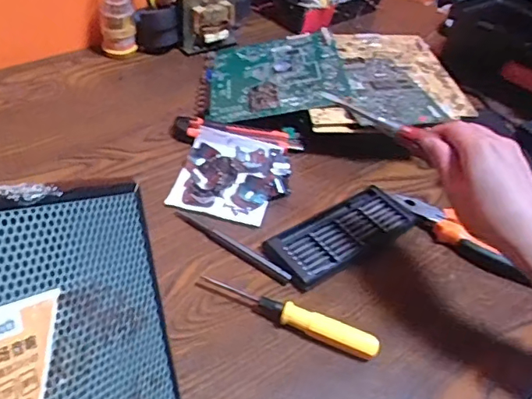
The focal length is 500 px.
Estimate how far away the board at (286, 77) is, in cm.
68.6
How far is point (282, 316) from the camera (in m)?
0.433
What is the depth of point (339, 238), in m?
0.504
